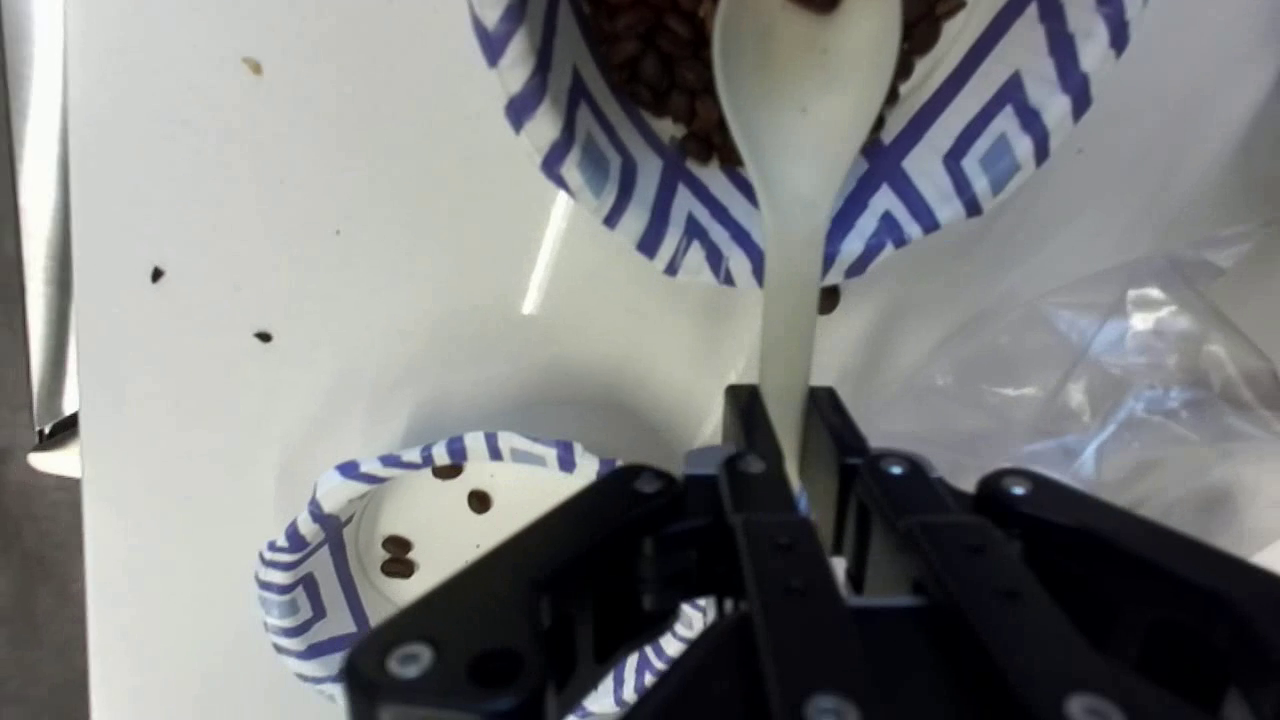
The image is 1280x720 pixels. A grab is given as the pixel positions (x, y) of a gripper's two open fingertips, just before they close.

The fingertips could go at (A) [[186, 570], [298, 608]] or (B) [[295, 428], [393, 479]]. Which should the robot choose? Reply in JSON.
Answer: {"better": "B", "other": "finger_hits_object"}

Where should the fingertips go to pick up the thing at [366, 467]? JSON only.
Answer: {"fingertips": [[288, 434], [402, 490]]}

